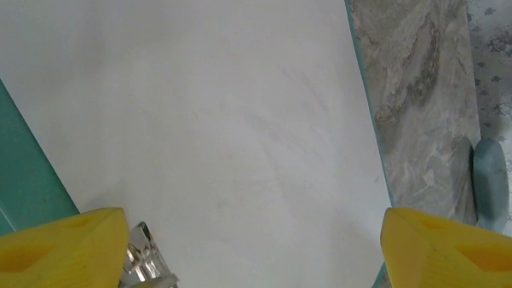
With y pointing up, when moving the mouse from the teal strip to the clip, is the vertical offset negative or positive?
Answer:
Negative
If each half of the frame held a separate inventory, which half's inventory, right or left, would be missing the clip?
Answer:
Right
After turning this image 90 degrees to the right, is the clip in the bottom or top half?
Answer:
Top
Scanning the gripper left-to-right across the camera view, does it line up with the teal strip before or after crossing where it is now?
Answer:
Before
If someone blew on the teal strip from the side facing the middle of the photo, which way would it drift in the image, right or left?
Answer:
Left
